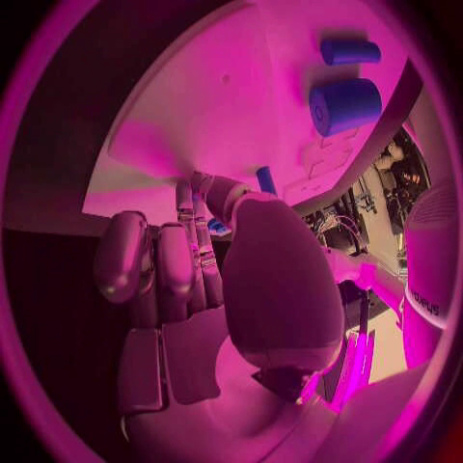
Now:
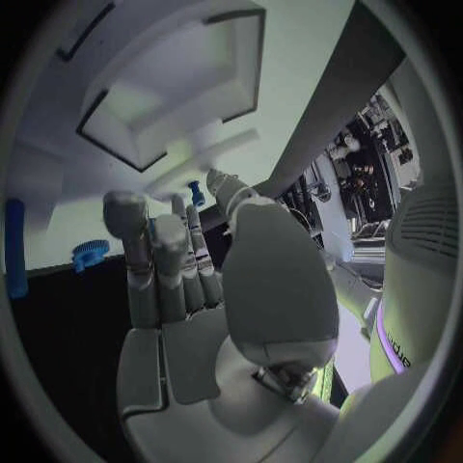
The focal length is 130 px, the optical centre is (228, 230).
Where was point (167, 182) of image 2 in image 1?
[295, 185]
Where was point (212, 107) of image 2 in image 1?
[334, 164]
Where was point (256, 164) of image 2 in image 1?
[329, 180]
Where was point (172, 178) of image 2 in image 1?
[299, 183]
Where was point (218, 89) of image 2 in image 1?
[337, 160]
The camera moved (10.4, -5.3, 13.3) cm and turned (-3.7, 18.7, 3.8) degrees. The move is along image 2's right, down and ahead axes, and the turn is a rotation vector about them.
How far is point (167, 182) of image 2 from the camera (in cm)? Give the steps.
Same point in image 1: (295, 185)
Lens distortion: too large to triangulate
Depth by eye: about 11.3 cm
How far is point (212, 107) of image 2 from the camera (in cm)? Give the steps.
Same point in image 1: (334, 164)
Lens distortion: too large to triangulate
Depth by eye: about 4.9 cm
